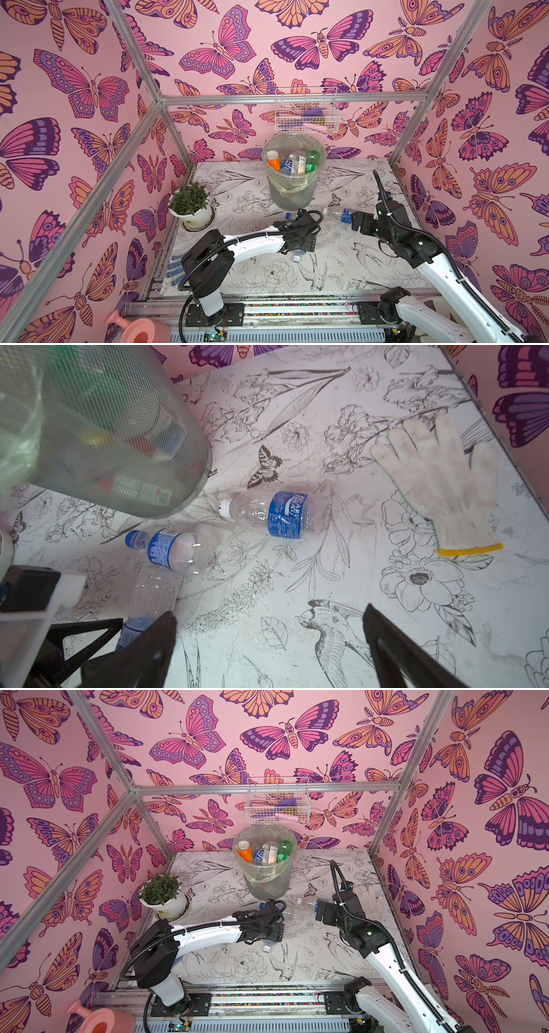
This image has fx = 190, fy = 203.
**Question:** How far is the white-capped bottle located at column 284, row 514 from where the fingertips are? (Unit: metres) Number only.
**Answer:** 0.175

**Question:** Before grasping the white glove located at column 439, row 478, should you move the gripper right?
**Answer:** Yes

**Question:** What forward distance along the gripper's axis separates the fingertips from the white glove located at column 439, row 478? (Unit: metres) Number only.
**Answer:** 0.221

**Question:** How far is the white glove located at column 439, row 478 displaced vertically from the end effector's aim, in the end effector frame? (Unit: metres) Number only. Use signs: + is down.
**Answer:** -0.002

